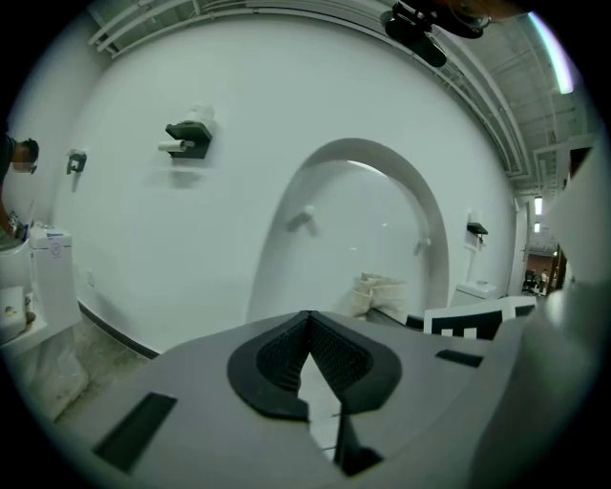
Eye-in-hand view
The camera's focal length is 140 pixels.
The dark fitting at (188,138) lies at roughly 14.5 inches from the camera.
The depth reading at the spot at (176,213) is 16.5 inches.
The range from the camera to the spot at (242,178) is 17.8 inches.
